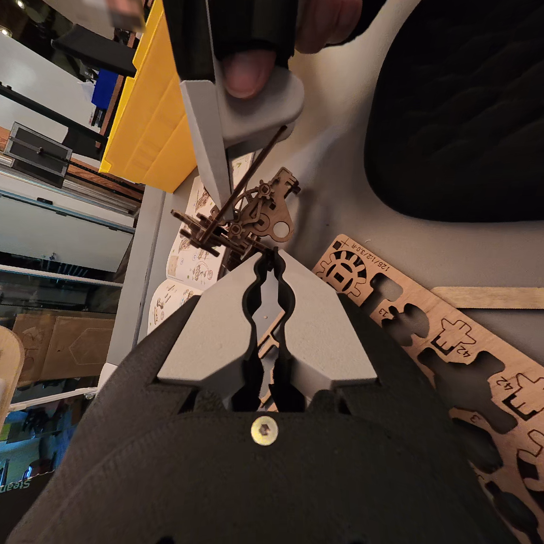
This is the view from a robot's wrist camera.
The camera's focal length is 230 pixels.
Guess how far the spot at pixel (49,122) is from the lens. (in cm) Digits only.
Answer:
369.6
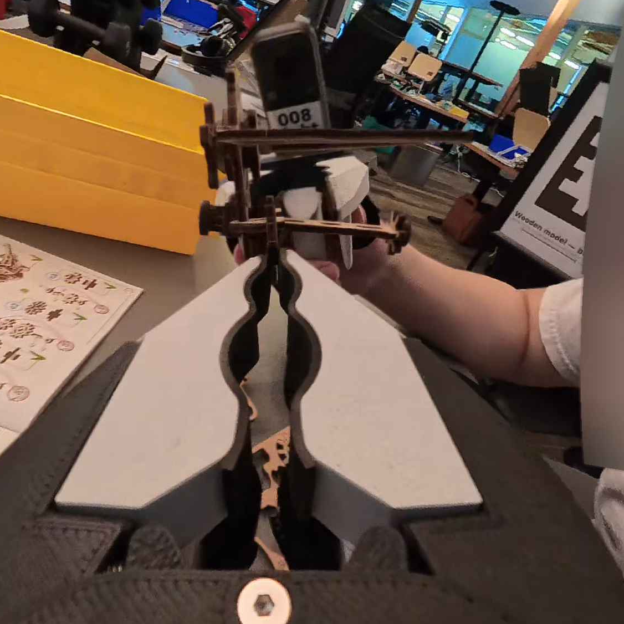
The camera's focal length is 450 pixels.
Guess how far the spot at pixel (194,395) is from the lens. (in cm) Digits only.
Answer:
8.2
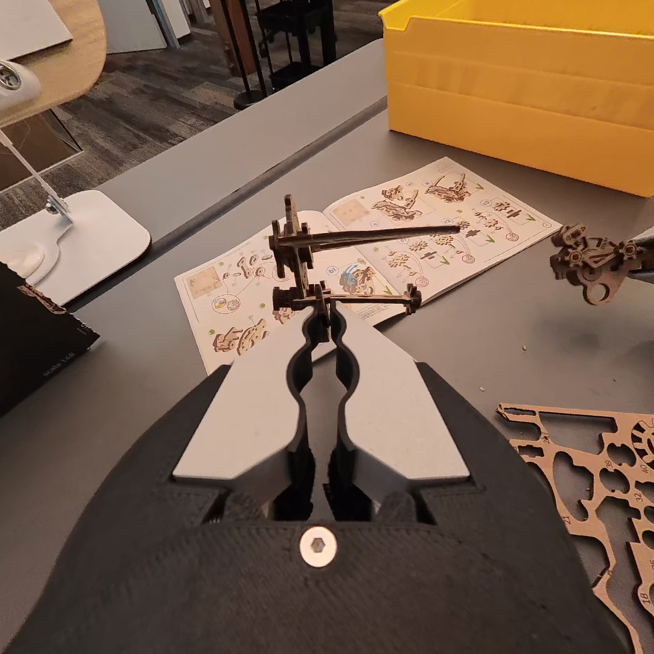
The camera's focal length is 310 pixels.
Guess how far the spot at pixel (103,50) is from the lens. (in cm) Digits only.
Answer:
20.7
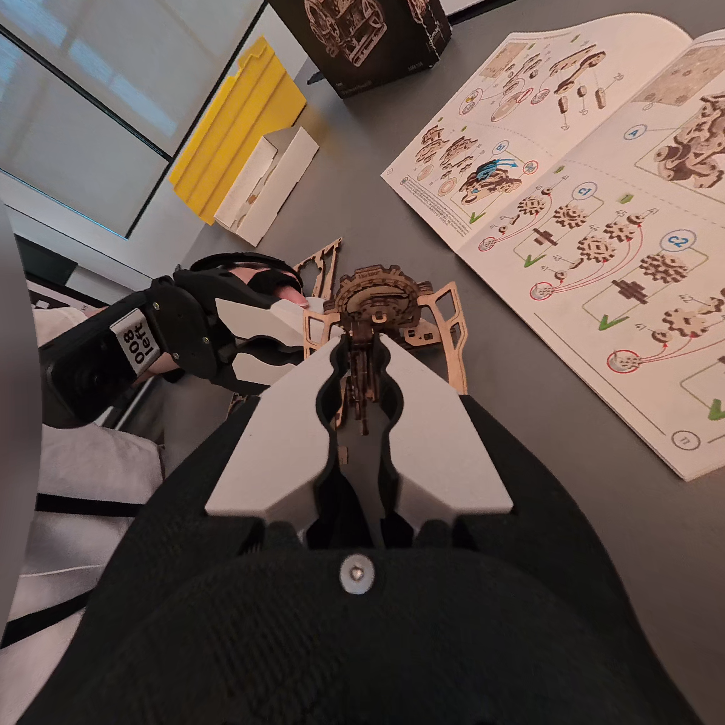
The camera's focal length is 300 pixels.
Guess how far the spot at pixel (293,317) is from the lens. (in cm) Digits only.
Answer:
18.1
